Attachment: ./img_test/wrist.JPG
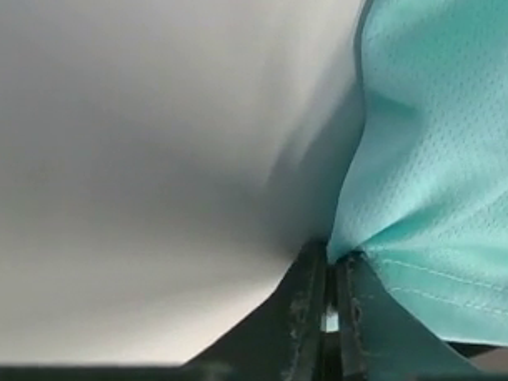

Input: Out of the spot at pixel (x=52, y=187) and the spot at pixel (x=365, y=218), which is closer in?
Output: The spot at pixel (x=52, y=187)
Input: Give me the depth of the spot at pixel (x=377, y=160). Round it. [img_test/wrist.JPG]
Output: 5 inches
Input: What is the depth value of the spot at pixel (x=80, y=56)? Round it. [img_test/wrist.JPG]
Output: 4 inches
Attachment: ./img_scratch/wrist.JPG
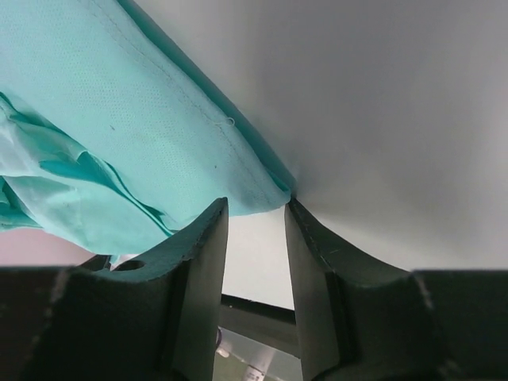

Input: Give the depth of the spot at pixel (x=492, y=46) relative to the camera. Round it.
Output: 3 inches
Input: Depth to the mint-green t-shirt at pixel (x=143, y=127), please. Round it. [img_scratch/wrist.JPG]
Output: 6 inches
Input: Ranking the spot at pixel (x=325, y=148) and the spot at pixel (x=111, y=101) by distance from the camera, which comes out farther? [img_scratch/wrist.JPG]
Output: The spot at pixel (x=111, y=101)
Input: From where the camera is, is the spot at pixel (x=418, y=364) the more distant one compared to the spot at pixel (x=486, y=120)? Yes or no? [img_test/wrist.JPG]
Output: No
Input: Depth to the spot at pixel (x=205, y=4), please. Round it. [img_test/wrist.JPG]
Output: 4 inches
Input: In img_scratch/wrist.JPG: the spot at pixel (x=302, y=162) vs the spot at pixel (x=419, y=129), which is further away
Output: The spot at pixel (x=302, y=162)
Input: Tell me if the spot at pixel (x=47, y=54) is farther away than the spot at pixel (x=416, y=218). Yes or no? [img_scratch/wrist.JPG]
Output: Yes
